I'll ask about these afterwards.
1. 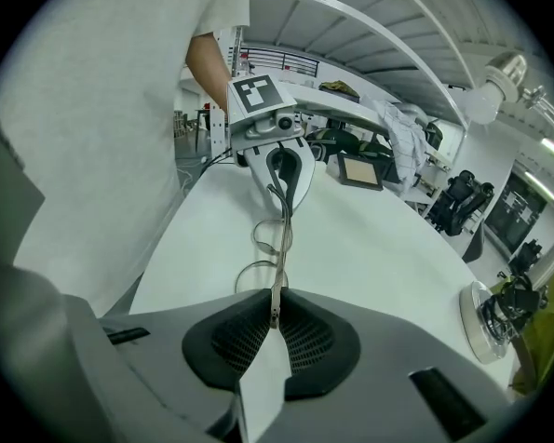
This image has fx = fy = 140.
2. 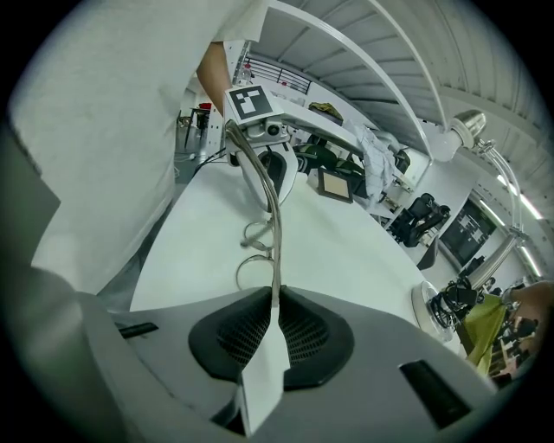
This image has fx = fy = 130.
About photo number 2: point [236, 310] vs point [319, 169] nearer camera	Point [236, 310]
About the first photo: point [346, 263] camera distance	6.7 in
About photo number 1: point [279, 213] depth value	6.6 in
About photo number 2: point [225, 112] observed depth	5.6 in
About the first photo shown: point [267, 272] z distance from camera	5.9 in
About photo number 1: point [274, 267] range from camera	6.1 in
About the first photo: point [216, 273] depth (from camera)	5.5 in
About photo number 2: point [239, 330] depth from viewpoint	2.7 in
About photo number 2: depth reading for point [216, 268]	5.6 in
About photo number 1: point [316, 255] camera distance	6.9 in
